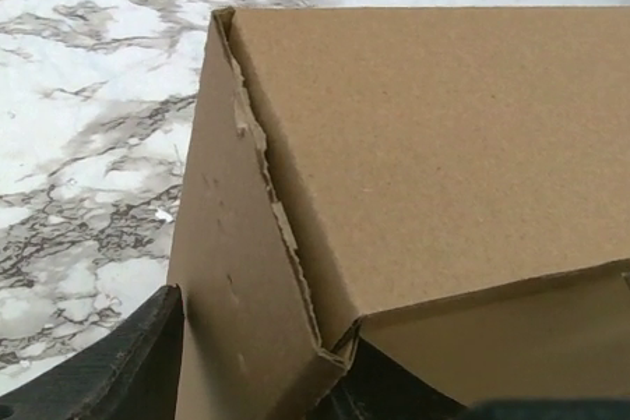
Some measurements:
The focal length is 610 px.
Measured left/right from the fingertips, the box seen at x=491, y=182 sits 0.040m right.
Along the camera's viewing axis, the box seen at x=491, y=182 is 0.088m out.
